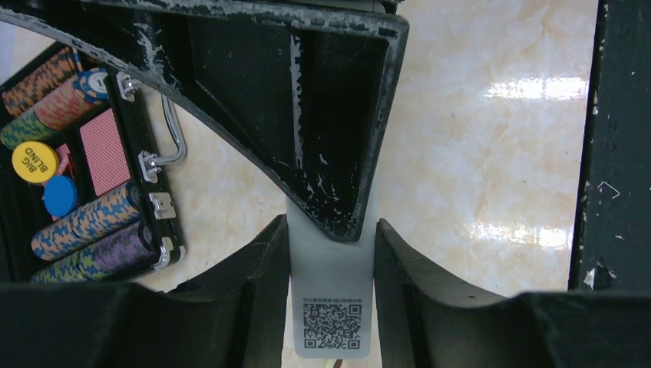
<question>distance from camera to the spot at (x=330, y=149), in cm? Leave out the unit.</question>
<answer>10.0</answer>
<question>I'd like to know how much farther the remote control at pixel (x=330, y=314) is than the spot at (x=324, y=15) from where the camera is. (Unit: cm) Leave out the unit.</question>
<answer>7.2</answer>
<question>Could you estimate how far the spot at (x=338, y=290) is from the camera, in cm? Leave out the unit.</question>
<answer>13.7</answer>
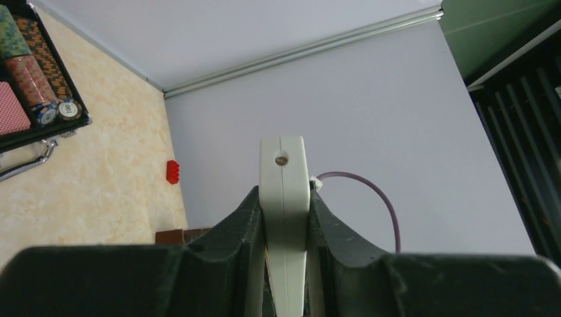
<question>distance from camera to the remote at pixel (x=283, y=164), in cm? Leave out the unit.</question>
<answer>12.0</answer>
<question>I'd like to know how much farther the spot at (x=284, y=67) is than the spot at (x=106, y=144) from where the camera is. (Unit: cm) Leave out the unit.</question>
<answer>35.8</answer>
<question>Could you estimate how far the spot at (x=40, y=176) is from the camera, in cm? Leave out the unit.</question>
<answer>43.0</answer>
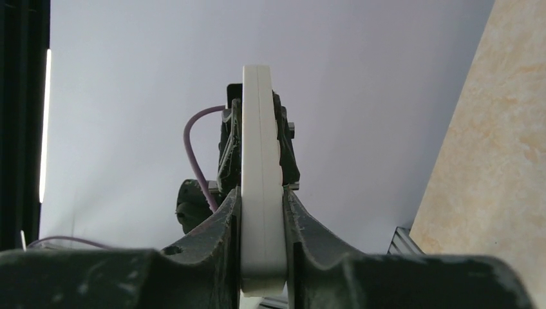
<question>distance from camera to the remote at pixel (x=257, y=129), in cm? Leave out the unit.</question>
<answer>15.9</answer>
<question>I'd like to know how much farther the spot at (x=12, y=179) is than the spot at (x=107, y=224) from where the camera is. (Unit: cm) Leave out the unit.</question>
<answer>76.7</answer>
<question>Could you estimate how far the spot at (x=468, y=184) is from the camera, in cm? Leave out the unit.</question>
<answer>50.3</answer>
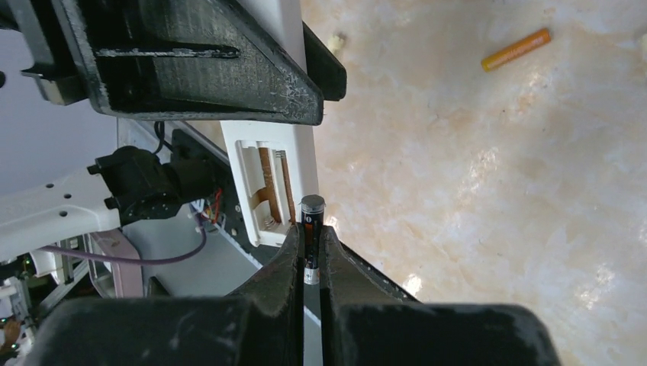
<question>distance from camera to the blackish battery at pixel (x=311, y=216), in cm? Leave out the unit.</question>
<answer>13.2</answer>
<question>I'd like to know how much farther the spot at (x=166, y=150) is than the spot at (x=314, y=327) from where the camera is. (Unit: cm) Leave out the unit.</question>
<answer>44.3</answer>
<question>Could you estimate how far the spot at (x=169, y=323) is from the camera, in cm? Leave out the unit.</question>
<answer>3.3</answer>
